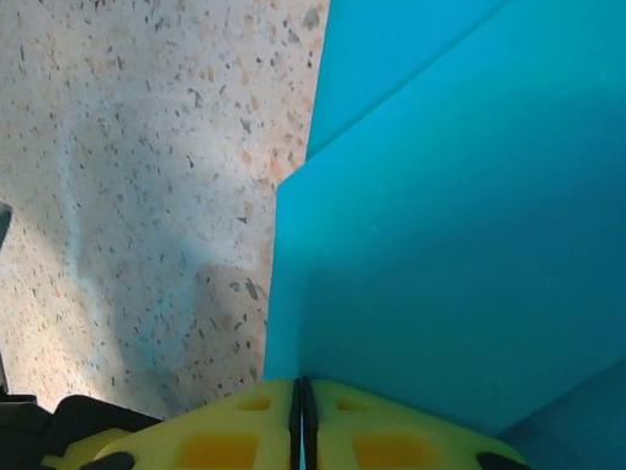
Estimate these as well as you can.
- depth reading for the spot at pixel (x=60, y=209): 17 centimeters
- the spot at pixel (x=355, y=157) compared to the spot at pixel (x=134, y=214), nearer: the spot at pixel (x=355, y=157)
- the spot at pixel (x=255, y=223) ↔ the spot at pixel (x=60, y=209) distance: 11 centimeters
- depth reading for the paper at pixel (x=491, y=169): 6 centimeters
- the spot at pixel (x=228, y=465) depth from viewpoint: 7 centimeters
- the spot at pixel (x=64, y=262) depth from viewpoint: 18 centimeters
